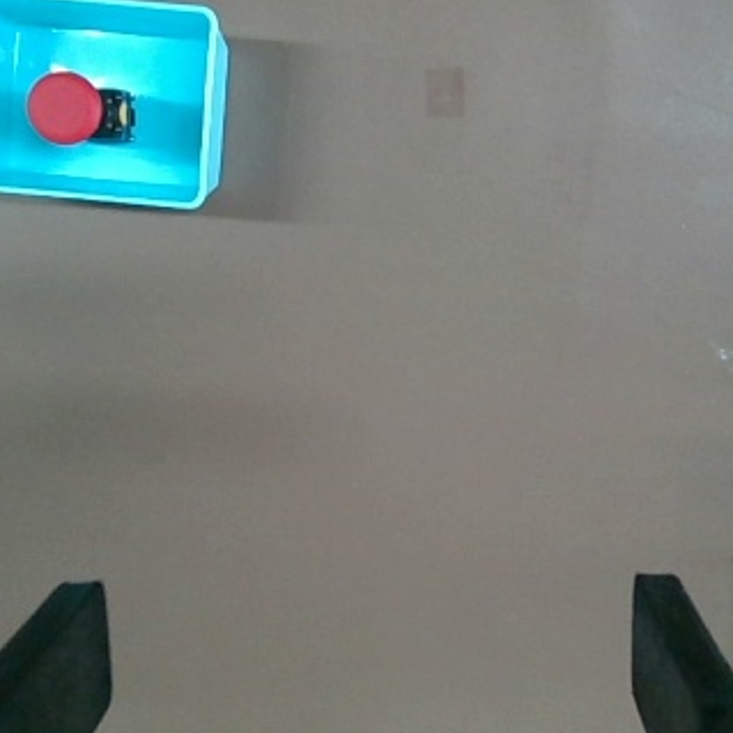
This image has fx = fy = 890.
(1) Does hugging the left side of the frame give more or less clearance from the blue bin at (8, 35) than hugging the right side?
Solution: less
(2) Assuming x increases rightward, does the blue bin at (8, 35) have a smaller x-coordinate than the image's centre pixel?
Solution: yes
